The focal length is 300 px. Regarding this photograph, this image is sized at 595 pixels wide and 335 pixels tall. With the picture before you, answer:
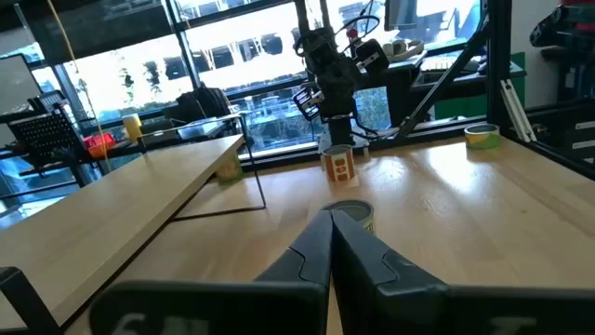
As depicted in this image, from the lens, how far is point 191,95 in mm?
2364

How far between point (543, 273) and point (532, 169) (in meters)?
0.26

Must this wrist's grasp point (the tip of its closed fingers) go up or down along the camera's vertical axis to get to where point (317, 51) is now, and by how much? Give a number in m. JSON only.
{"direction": "up", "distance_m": 0.238}

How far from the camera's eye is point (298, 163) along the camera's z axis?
0.78 m

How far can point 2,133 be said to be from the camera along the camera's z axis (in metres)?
1.93

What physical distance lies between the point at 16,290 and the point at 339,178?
1.710 ft

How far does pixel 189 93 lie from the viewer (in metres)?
2.38

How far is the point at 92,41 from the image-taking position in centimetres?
272.4

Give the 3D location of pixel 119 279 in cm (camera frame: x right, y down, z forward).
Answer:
(-27.6, 16.7, 45.7)

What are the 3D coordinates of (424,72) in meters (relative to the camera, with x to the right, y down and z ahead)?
(0.484, -0.383, 1.165)

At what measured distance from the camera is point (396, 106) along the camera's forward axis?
3.740ft

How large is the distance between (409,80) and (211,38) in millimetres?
2171

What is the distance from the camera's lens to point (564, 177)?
45.0 cm

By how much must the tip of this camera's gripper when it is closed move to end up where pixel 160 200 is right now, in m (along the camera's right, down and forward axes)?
(-0.151, 0.011, 0.192)

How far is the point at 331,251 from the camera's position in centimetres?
7.8

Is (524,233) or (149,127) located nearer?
(524,233)

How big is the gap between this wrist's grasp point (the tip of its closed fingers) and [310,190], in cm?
49.9

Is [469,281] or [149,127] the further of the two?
[149,127]

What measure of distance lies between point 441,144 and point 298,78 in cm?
224.4

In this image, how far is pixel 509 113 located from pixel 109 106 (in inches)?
128.08

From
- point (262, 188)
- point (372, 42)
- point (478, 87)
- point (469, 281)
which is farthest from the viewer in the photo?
point (478, 87)

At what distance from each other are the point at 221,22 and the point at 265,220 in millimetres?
2616

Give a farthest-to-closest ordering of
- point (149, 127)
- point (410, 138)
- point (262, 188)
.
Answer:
point (149, 127) > point (410, 138) > point (262, 188)

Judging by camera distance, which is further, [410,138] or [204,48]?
[204,48]

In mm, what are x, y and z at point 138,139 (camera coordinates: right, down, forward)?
(-1107, -215, 2048)

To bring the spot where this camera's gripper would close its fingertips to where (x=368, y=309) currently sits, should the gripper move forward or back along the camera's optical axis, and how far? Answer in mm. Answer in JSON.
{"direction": "back", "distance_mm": 46}

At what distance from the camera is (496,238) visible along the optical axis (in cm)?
35.9
